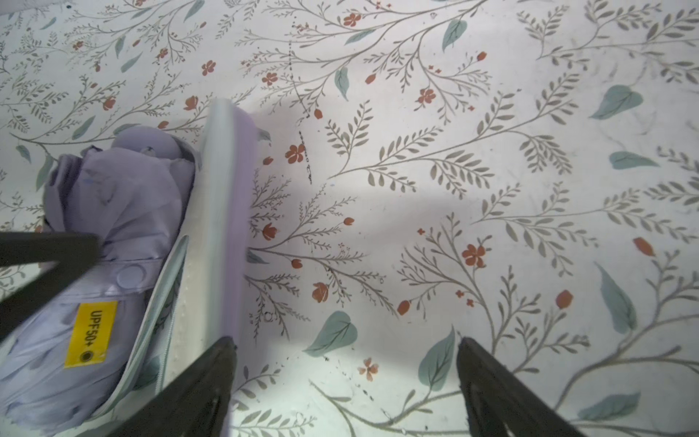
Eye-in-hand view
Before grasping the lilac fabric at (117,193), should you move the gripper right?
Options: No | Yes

No

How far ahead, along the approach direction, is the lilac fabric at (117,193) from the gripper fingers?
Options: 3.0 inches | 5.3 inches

3.0 inches

